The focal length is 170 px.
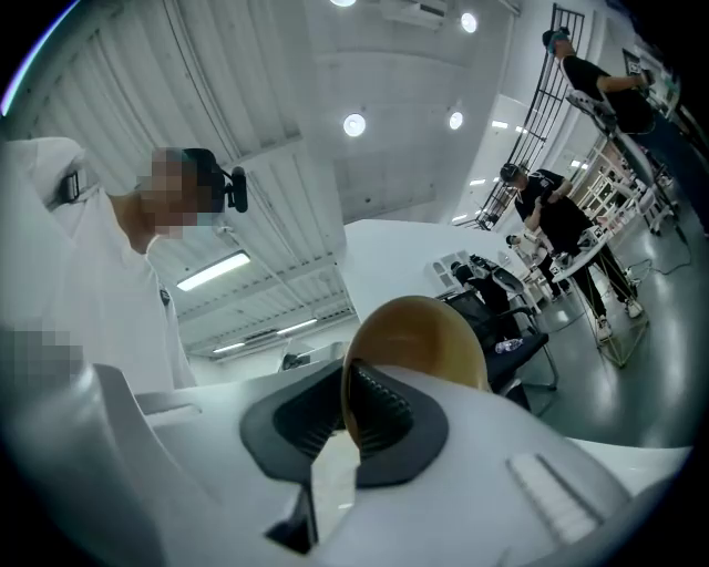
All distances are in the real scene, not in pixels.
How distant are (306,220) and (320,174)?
84.1 cm

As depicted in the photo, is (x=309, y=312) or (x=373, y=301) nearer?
(x=373, y=301)

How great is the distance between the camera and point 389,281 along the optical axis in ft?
9.797

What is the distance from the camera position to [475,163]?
5019 mm

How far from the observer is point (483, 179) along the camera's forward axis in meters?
5.714

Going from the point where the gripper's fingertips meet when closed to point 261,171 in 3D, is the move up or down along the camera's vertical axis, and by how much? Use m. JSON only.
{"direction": "up", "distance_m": 1.167}

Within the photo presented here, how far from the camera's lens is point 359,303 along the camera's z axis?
2.138 metres

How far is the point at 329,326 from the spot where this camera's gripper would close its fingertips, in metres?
5.641

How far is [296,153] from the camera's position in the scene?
4.226ft

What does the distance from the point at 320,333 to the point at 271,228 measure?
165.23 inches

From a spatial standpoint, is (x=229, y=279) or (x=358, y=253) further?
(x=358, y=253)

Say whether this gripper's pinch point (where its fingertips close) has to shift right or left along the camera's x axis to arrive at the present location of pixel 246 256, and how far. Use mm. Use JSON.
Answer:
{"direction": "left", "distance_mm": 1232}

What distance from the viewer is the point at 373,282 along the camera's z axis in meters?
2.975

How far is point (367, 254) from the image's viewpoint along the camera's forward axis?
3306 mm

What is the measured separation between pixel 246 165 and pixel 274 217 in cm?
80.2

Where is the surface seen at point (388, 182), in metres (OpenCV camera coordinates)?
(1.501, -3.642, 5.721)

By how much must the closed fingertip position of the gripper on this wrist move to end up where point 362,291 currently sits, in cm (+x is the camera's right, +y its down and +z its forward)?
(19.7, 12.2, 210.1)

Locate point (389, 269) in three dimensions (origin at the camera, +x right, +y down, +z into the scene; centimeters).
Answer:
(77.4, -17.1, 311.0)

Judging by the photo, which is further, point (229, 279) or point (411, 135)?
point (411, 135)

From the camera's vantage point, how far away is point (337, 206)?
6.162 ft

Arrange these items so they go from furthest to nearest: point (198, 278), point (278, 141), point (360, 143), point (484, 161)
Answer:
point (484, 161) → point (360, 143) → point (198, 278) → point (278, 141)

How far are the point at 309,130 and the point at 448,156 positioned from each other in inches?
271.38

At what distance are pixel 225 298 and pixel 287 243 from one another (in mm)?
1850

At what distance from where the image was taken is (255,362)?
5313mm

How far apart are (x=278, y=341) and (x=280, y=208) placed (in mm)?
4837

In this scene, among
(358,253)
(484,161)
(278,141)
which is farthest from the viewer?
(484,161)

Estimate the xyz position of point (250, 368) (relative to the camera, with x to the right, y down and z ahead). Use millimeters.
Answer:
(-3582, 3300, 5225)
